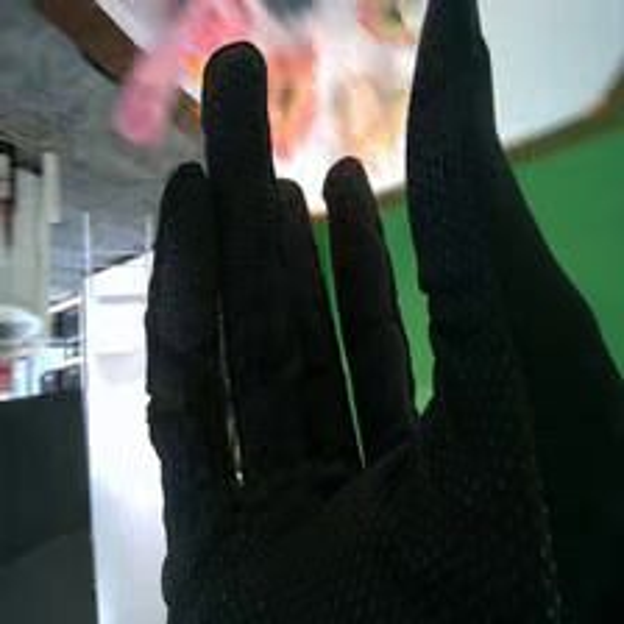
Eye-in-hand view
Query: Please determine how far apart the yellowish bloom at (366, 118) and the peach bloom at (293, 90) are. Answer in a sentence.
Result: The Euclidean distance from the yellowish bloom at (366, 118) to the peach bloom at (293, 90) measures 70mm.
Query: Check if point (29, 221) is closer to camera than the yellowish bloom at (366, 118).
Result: nope
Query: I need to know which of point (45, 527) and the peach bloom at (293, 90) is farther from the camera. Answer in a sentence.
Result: Of point (45, 527) and the peach bloom at (293, 90), the more distant from the viewpoint is point (45, 527).
